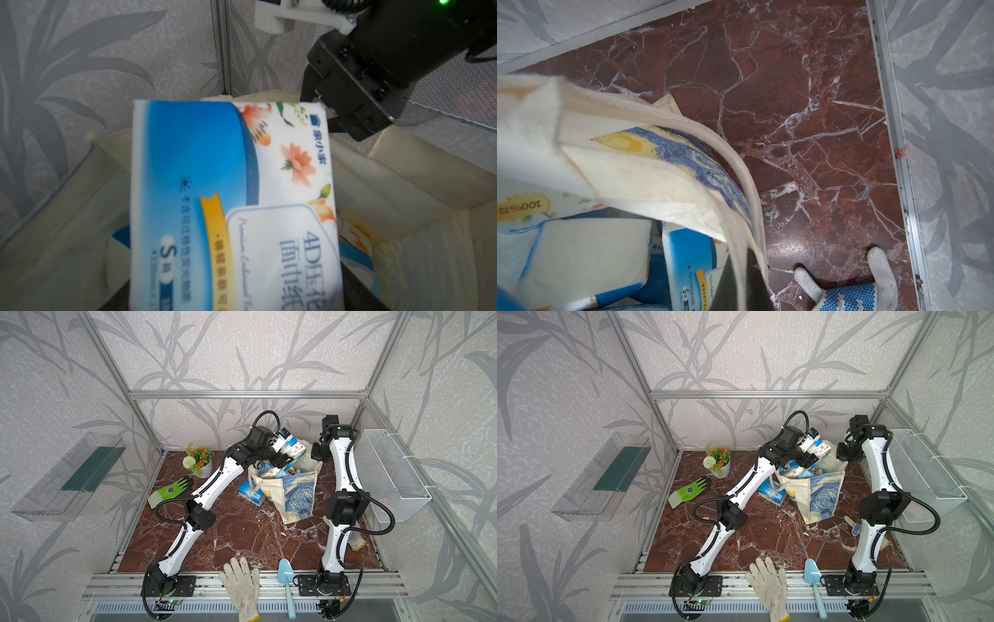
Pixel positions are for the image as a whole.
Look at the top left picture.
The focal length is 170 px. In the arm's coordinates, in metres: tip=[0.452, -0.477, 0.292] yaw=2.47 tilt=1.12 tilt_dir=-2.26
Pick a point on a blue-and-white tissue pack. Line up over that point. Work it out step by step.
Blue-and-white tissue pack: pixel (234, 202)
Spot straight below the gripper: (247, 253)
Offset right in the picture ≈ -0.006 m
Offset up in the picture ≈ 0.006 m
Picture right, in the arm's axes = (cos(yaw), sin(yaw)) = (cos(2.47), sin(2.47)) = (-0.783, 0.622)
Picture up, in the arm's axes = (-sin(yaw), cos(yaw)) = (-0.622, -0.783)
Move = offset right × picture right + offset up × picture up = -0.006 × (-0.783, 0.622) + 0.006 × (-0.622, -0.783) = (0.001, -0.008) m
Target = tip + move = (0.452, -0.477) + (0.001, -0.008) = (0.453, -0.485) m
Length of the move = √(0.001² + (-0.008)²) = 0.008 m
Lined up already (within 0.02 m)? 0.008 < 0.02, so yes
